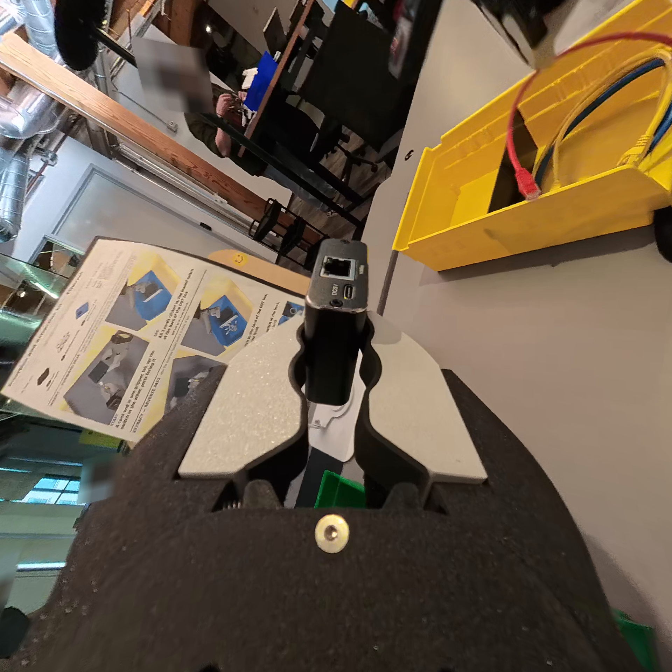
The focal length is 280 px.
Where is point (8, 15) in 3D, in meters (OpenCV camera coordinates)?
(-2.115, -2.070, 1.819)

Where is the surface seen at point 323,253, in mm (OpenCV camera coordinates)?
(-5, -34, 117)

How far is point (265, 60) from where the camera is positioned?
187.4cm

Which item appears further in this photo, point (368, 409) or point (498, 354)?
point (498, 354)

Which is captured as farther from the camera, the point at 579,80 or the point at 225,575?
the point at 579,80

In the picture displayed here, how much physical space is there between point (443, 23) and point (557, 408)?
1390mm

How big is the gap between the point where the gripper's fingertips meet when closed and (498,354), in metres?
0.306

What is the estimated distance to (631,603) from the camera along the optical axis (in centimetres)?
21.0

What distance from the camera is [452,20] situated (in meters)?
0.952

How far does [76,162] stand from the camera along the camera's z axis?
314.2cm

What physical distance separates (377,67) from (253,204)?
1.946m

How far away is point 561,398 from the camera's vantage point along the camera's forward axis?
29.2 centimetres

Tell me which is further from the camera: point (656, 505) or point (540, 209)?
point (540, 209)

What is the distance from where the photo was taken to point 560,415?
0.288 meters

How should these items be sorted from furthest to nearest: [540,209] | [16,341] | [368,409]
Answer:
[16,341] → [540,209] → [368,409]

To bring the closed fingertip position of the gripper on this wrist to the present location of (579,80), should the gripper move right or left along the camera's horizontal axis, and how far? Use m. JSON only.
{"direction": "right", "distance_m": 0.301}

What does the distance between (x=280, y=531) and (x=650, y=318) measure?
373mm

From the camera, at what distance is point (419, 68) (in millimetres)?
280

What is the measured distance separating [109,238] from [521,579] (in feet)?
2.139

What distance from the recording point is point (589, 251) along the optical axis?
0.324 metres

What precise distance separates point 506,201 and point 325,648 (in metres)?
0.477

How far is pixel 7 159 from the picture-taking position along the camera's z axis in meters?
2.401

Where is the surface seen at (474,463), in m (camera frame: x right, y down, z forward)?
(0.032, 0.030, 0.065)

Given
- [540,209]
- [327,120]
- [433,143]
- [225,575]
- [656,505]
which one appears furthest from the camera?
[327,120]

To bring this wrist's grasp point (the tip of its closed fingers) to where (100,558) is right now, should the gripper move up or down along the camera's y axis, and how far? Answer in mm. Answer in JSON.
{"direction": "down", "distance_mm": 47}

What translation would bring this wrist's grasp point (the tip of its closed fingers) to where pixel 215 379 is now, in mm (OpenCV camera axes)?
(-36, 22, -56)

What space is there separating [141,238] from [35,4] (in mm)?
1908
